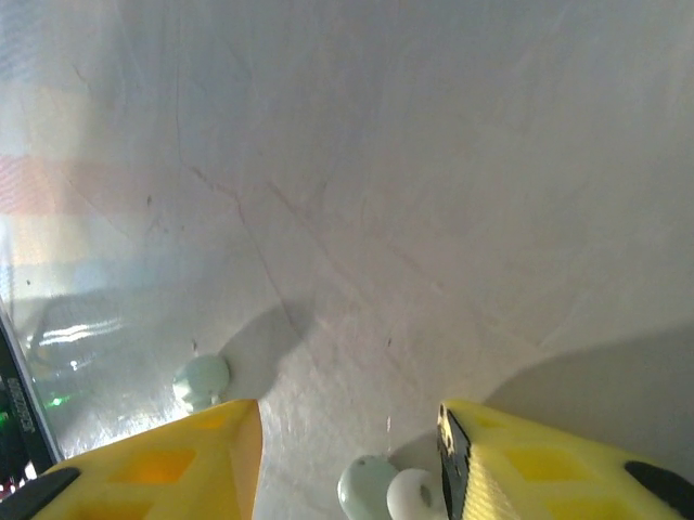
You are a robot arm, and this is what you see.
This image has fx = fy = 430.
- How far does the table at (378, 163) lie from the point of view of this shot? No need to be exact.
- 10 cm
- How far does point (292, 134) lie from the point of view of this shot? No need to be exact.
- 12 cm
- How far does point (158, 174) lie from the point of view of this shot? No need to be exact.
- 16 cm
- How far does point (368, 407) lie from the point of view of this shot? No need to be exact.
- 11 cm
